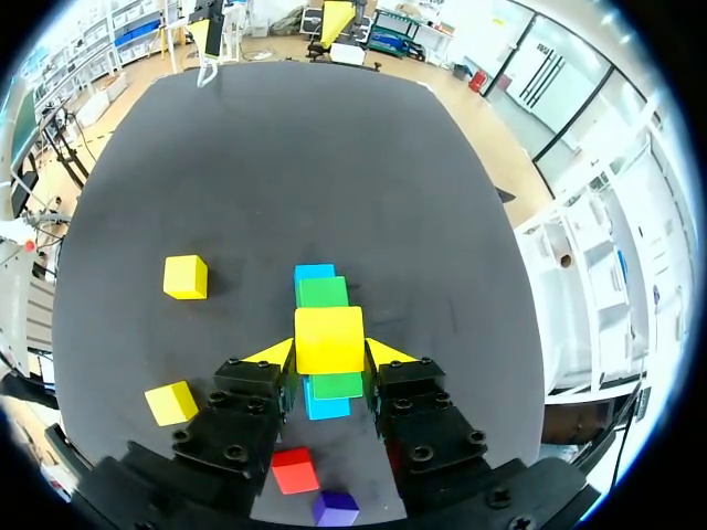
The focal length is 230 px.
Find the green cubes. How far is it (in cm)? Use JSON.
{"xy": [323, 292], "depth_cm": 14.4}
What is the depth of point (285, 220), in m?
0.223
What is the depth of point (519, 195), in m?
1.726
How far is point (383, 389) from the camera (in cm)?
7.6
